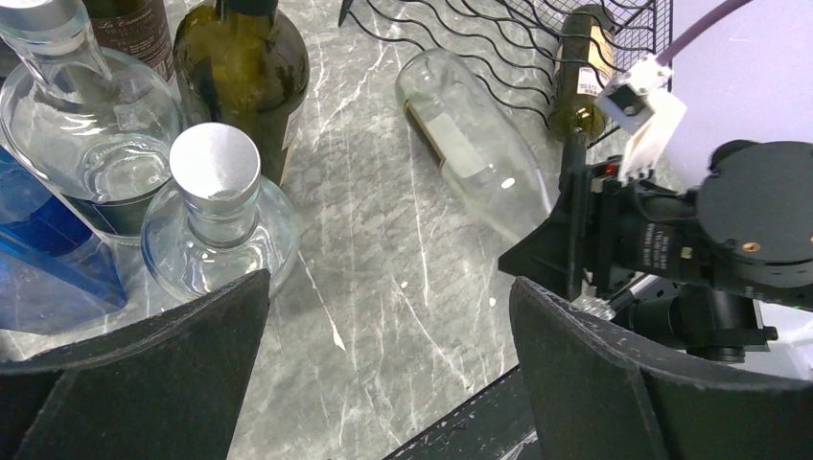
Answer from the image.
Using column numbers that increase to the right, is the column of the blue bottle seen at (60,285) the smaller number compared with the silver cap seen at (213,152)?
yes
If the blue bottle seen at (60,285) and the silver cap seen at (213,152) swapped places, on which side of the silver cap seen at (213,152) would the blue bottle seen at (60,285) then be in the image, right or left?
right
